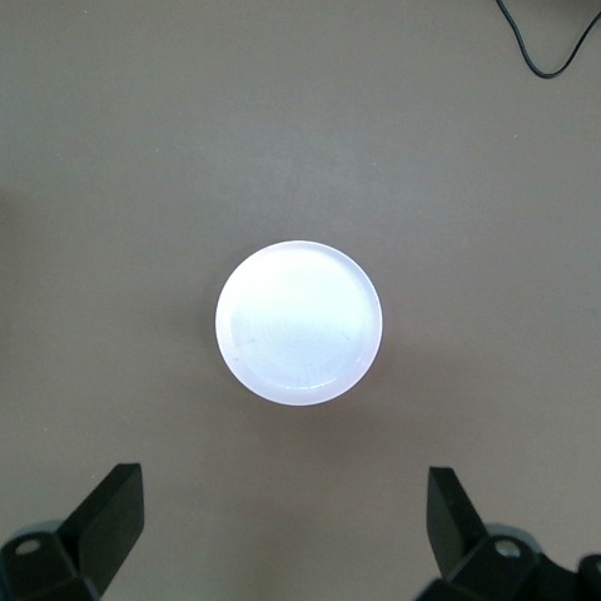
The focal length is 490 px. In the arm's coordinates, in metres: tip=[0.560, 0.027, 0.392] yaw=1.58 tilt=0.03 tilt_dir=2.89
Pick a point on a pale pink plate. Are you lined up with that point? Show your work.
Pale pink plate: at (298, 322)
Spot straight below the gripper: (307, 325)
Offset right in the image ≈ -0.010 m
Offset up in the image ≈ 0.004 m
Image right, in the arm's axes = (cos(yaw), sin(yaw)) = (cos(1.58), sin(1.58)) = (-0.009, 1.000)
Image up, in the arm's axes = (-sin(yaw), cos(yaw)) = (-1.000, -0.009)
Move = offset right * image right + offset up * image up = -0.010 * (-0.009, 1.000) + 0.004 * (-1.000, -0.009) = (-0.004, -0.010) m
Target = tip + move = (0.560, 0.027) + (-0.004, -0.010) = (0.556, 0.017) m
Distance to move = sqrt((-0.004)^2 + (-0.010)^2) = 0.011 m
Lined up (within 0.02 m)? 0.011 < 0.02, so yes
